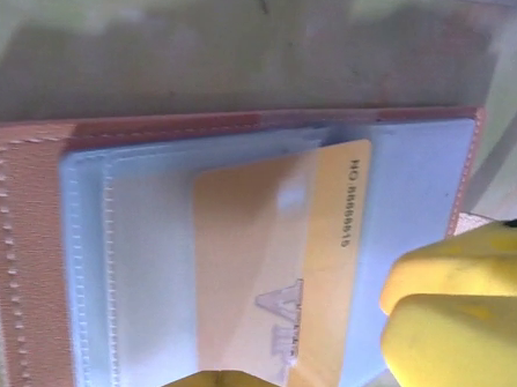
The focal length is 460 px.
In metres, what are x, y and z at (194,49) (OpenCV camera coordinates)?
(-0.013, -0.029, 0.094)

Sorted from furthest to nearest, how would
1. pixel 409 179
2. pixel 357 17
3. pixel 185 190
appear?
pixel 409 179
pixel 357 17
pixel 185 190

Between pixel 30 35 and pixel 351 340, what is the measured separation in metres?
0.137

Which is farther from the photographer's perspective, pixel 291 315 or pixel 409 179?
pixel 409 179

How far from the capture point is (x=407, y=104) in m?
0.147

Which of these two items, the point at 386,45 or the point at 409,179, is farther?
the point at 409,179

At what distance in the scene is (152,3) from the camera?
86mm

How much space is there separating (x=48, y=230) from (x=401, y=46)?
109 millimetres

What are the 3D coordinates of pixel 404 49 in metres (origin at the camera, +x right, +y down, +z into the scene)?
(0.042, -0.041, 0.138)

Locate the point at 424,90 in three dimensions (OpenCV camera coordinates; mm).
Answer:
(52, -32, 151)

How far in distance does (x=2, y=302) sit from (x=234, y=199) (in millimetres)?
53

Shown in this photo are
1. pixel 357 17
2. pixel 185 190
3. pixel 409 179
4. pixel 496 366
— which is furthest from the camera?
pixel 409 179

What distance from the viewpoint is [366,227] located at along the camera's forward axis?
0.145m

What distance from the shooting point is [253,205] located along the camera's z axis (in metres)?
0.110

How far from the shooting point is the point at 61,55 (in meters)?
0.078

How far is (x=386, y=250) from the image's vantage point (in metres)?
0.158

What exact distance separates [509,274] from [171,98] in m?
0.084

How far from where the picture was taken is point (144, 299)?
9.7cm

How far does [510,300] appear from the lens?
87 mm

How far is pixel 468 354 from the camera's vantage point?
0.080 m

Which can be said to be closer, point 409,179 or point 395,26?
point 395,26

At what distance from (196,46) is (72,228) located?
0.145 feet
